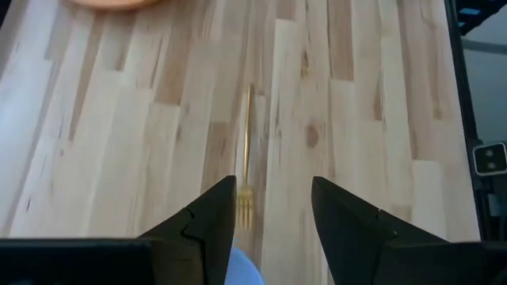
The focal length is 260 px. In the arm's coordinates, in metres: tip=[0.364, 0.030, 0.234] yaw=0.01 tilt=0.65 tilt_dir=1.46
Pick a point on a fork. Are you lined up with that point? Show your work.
Fork: pixel (247, 150)
Spot straight below the gripper: (248, 213)
Gap right in the picture ≈ -0.001 m
Gap up in the picture ≈ 0.087 m
Picture right, in the arm's axes = (cos(yaw), sin(yaw)) = (cos(0.01), sin(0.01)) = (1.000, 0.010)
Picture up, in the arm's axes = (-sin(yaw), cos(yaw)) = (-0.010, 1.000)
Move = gap right × picture right + gap up × picture up = -0.001 × (1.000, 0.010) + 0.087 × (-0.010, 1.000) = (-0.002, 0.087) m
Goal = tip + move = (0.364, 0.030) + (-0.002, 0.087) = (0.362, 0.117) m
Distance to move = √((-0.002)² + 0.087²) = 0.087 m
Lined up (within 0.02 m)? 0.087 ≥ 0.02, so no
